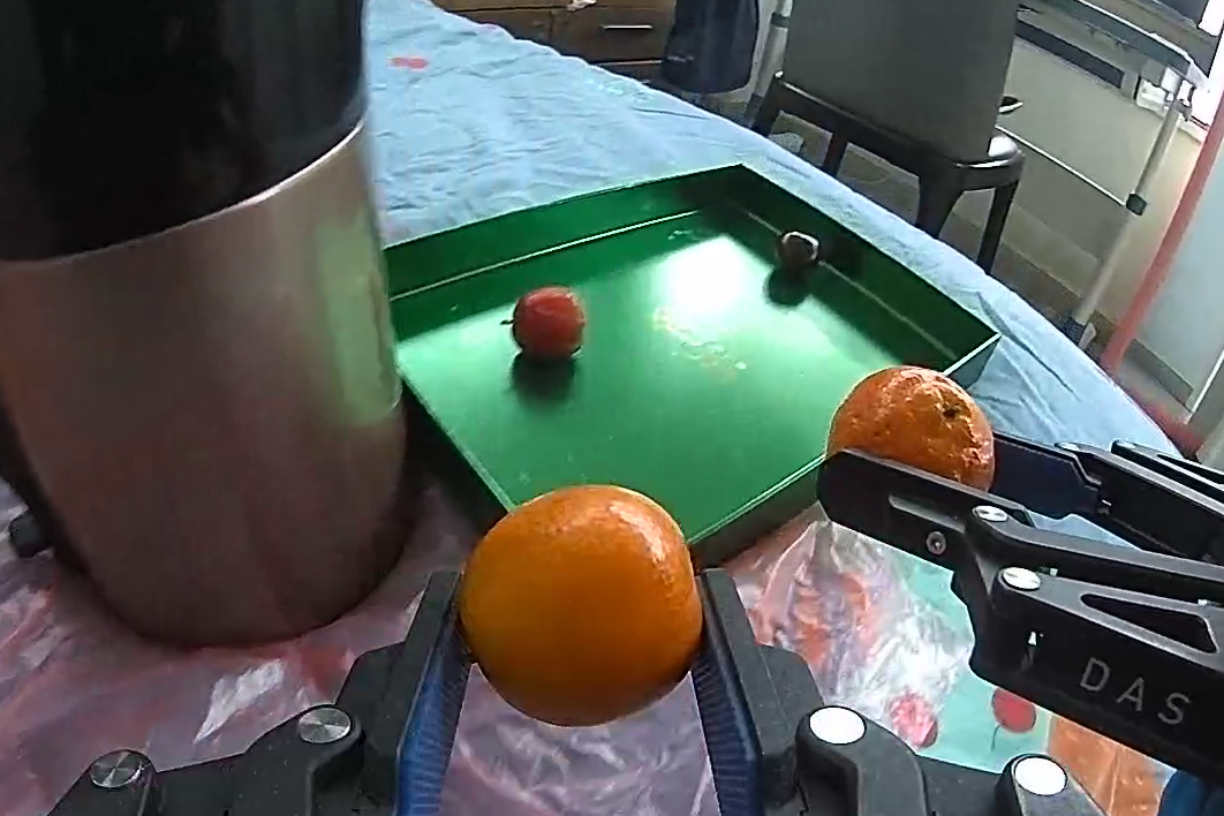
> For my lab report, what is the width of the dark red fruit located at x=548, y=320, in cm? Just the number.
3.4
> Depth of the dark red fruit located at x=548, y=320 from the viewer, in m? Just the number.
0.319
